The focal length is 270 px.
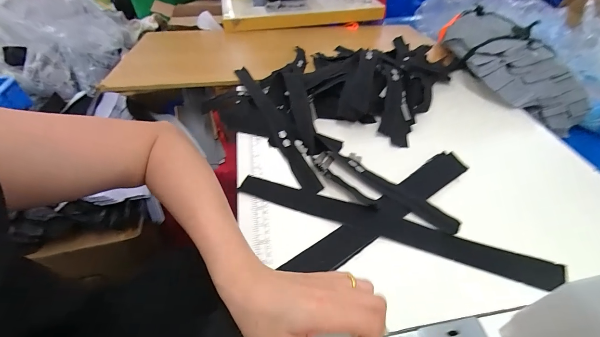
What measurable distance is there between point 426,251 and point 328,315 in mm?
165

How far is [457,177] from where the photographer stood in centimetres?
40.0

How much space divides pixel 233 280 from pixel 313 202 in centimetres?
15.6

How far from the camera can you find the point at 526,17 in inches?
29.31

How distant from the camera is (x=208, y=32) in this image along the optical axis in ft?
2.771

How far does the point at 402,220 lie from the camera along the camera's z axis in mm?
349

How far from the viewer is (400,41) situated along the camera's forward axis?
0.779 meters

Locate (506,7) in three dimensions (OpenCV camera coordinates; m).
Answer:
(0.553, -0.429, 0.731)

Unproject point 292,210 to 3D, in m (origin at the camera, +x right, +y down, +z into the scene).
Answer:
(-0.011, 0.056, 0.365)

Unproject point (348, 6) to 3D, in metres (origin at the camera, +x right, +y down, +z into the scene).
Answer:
(0.168, -0.555, 0.940)

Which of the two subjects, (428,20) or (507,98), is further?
(428,20)

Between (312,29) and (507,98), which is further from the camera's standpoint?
(312,29)

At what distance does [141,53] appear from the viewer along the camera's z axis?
2.528 feet

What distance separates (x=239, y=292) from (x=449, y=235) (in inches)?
10.05

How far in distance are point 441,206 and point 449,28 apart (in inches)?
22.07

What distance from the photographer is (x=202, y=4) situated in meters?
1.089

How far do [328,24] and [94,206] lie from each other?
81.1 centimetres

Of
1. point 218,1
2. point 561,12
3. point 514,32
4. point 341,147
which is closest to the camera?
point 341,147

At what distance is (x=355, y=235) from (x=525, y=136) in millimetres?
413

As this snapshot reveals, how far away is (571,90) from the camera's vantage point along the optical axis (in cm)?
49.3

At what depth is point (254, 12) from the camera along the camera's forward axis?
0.933 m

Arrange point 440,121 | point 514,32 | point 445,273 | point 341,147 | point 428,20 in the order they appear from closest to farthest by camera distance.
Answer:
point 445,273, point 341,147, point 440,121, point 514,32, point 428,20

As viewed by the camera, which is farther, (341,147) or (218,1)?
(218,1)
